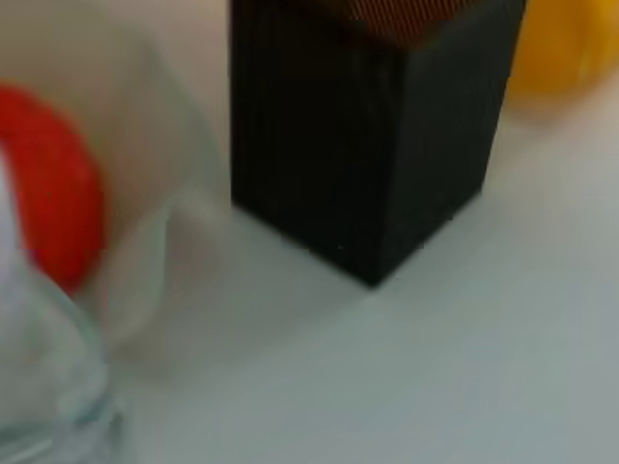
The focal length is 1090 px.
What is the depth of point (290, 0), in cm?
34.1
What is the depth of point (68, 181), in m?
0.380
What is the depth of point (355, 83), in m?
0.342
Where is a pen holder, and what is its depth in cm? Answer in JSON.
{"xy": [328, 22], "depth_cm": 33.7}
